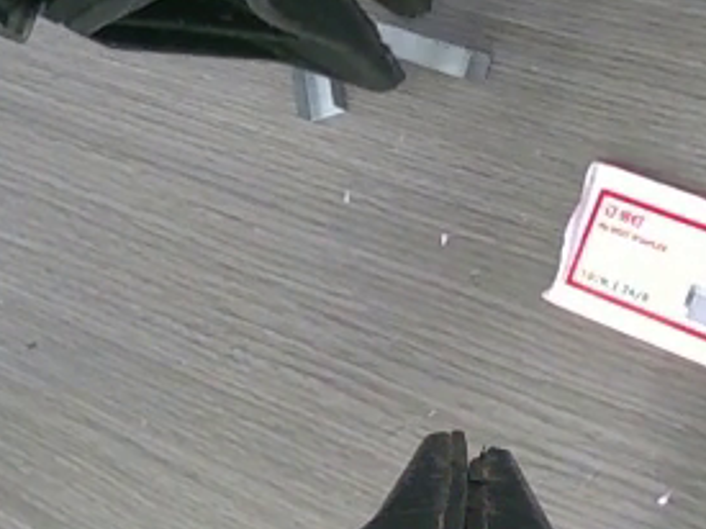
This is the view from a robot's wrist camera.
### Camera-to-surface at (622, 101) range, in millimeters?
265 mm

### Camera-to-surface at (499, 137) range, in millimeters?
282 mm

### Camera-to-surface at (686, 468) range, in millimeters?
249 mm

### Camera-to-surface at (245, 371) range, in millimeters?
318 mm

